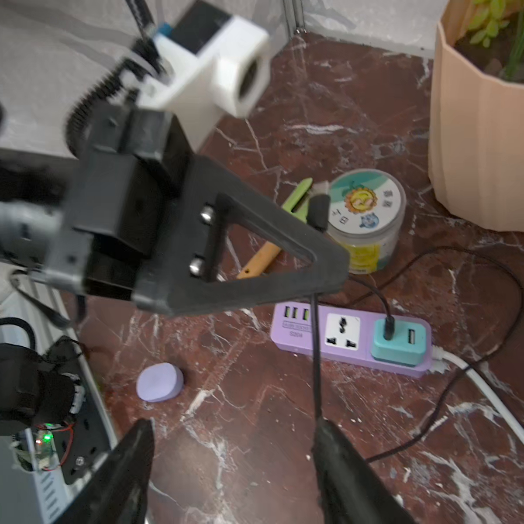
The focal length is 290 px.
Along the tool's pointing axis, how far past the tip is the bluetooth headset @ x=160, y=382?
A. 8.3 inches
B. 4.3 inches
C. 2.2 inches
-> A
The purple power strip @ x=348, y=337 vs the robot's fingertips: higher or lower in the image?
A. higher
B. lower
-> A
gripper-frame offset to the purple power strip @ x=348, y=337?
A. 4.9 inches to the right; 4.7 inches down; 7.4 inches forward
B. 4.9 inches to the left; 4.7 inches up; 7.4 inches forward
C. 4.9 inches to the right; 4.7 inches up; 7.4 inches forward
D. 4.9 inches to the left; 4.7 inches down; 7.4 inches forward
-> A
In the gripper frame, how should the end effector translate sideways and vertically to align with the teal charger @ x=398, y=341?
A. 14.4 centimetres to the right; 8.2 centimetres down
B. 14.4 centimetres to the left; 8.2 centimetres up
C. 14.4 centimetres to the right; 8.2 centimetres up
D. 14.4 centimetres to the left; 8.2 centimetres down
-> A
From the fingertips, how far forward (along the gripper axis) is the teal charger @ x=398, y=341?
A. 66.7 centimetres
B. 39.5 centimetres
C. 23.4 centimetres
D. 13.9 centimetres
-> D
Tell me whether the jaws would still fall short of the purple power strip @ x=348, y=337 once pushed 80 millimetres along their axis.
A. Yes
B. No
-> A
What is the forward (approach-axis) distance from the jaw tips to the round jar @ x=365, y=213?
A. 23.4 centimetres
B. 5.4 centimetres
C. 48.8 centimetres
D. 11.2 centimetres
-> A
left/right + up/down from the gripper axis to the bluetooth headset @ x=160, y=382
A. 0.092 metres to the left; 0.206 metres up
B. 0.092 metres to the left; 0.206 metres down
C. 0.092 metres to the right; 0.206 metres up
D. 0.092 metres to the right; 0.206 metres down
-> B
